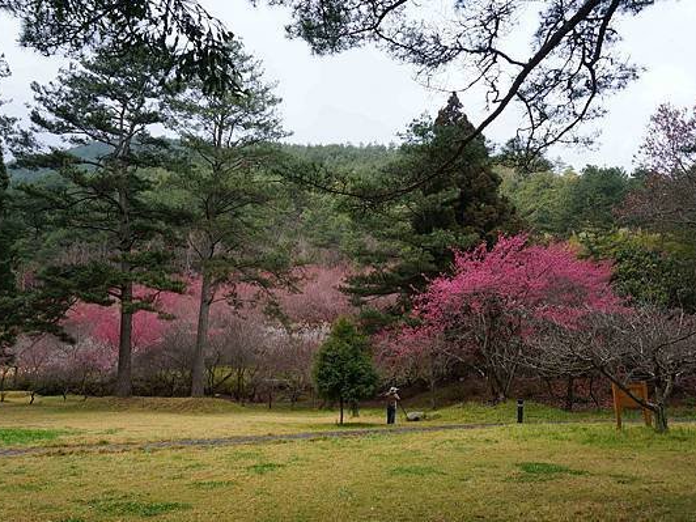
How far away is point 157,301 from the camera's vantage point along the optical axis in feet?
72.4

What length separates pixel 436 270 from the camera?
21603mm

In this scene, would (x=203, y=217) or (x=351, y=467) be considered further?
(x=203, y=217)

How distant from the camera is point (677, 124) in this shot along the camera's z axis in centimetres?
1739

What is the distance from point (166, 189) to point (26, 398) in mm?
12447

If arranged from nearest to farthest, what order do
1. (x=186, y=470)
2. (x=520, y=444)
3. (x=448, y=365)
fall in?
(x=186, y=470)
(x=520, y=444)
(x=448, y=365)

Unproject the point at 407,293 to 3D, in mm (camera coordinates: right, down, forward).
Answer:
(2301, 1268, 22705)

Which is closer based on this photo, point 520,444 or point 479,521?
point 479,521

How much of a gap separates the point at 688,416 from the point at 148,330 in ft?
68.1

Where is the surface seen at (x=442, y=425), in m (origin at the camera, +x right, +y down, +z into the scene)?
(2.19, 3.82, 13.59)

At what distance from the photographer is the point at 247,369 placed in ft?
85.6

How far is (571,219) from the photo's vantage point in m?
30.1

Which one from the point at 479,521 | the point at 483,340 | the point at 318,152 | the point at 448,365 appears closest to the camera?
the point at 479,521

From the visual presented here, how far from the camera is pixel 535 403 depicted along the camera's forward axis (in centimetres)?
1750

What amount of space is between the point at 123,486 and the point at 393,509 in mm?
3014

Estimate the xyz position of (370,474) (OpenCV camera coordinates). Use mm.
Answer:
(261, 2444, 6704)

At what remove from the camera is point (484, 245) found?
1965 cm

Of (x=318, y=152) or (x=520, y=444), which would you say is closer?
(x=520, y=444)

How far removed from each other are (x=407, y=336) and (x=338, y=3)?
14.2m

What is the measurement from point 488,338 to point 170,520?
13.8 meters

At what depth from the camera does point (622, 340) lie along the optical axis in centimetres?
1006

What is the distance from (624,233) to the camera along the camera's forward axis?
25.9 metres

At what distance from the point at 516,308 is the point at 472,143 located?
1118cm
